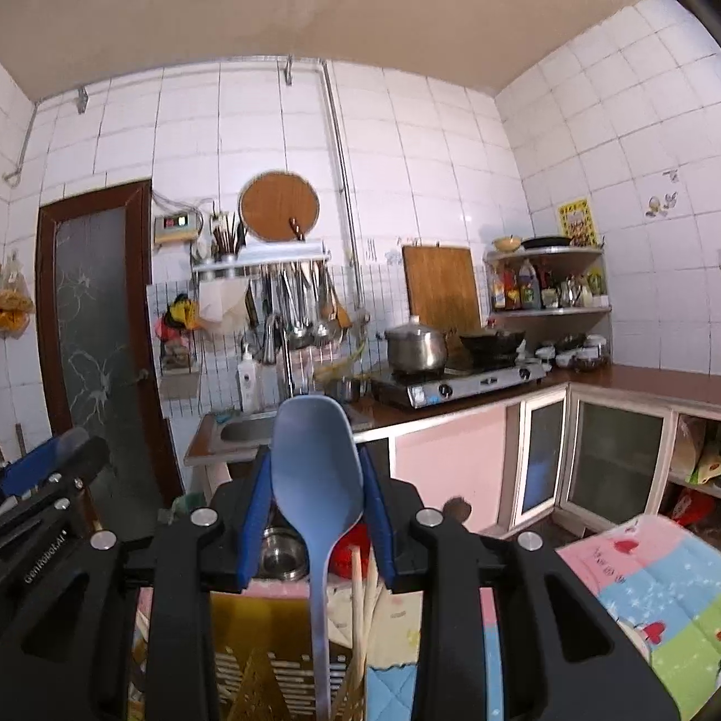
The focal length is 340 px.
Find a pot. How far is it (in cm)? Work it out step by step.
Pixel: (416, 344)
Endpoints: (388, 346), (445, 342)
Size in pixels = sqrt((445 - 388)^2 + (346 - 342)^2) = 57 px
Actual size: about 21.9 cm
Depth = focal length * actual size / size in pixels = 340 * 21.9 / 57 = 130.6 cm
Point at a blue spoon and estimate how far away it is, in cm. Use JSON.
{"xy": [316, 472], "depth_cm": 11.0}
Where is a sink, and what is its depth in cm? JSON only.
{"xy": [247, 430], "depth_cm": 111.9}
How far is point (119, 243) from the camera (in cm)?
131.0
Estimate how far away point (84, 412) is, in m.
1.333
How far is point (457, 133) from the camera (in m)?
1.635
